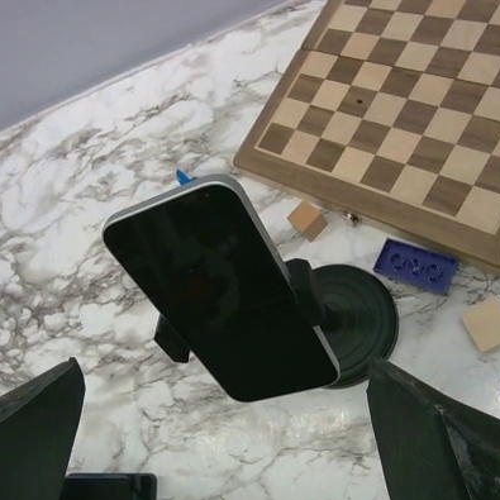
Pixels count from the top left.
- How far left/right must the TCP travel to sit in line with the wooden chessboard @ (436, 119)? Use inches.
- Right 7.0 in.
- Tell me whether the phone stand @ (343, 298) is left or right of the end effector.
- Right.
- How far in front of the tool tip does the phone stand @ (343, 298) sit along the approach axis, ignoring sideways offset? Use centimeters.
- Approx. 20.5 cm.
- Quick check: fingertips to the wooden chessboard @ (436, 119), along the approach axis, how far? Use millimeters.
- Approx. 323 mm.
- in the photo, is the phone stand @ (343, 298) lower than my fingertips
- No.
